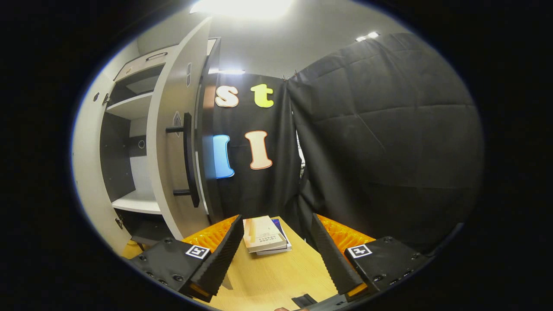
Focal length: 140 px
The z-distance from the camera to the spot at pixel (316, 162) is 901 millimetres.
Seen from the camera, the spot at pixel (289, 231) lies at a depth of 739 millimetres.
The spot at pixel (362, 66) has a depth from the camera of 477 millimetres.
The 3D distance between the spot at pixel (298, 174) and the spot at pixel (362, 66) comes to 983 millimetres.
The spot at pixel (298, 174) has a depth from the camera of 1097 millimetres.
